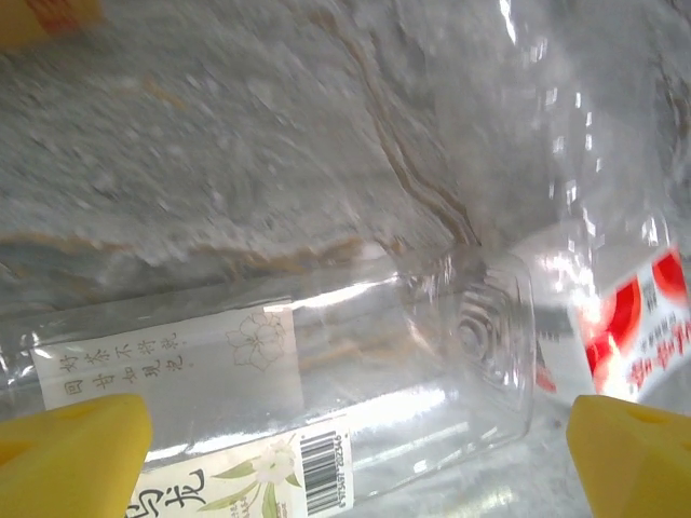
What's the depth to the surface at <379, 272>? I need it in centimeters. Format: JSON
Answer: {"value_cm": 16.9}
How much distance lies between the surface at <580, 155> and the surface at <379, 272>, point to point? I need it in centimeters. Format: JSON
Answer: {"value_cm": 11.9}
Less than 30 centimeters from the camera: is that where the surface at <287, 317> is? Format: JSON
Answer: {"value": true}
